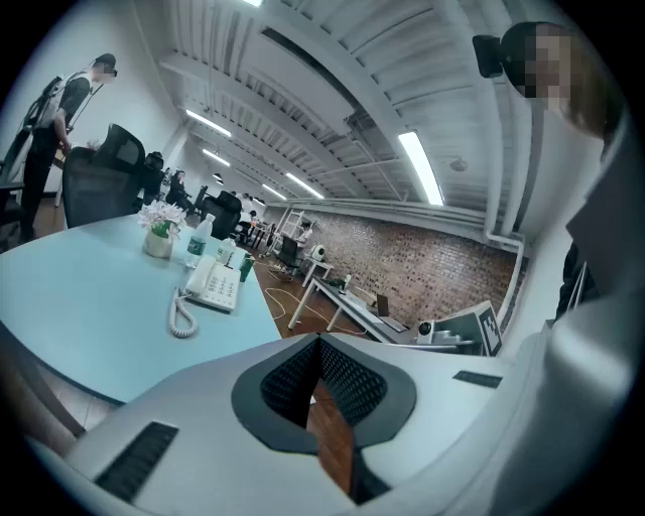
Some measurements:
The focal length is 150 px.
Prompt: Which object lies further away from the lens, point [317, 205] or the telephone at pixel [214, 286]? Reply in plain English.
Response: Between the telephone at pixel [214, 286] and point [317, 205], the one that lies farther from the camera is point [317, 205].

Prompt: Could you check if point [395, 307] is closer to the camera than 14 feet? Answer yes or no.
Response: yes

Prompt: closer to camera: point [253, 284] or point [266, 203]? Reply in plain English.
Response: Comparing point [253, 284] with point [266, 203], the nearer to the camera is point [253, 284].

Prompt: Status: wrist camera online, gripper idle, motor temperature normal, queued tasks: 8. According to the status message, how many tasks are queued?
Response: The status message reports that 8 tasks are queued.

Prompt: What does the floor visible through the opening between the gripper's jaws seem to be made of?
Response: The floor seems to be made of reddish-brown wood.

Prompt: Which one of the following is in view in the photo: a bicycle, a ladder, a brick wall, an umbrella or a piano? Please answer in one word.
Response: Wall

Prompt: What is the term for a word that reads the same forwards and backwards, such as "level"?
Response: Such a word is called a palindrome.

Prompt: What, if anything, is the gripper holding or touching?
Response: Nothing that can be seen

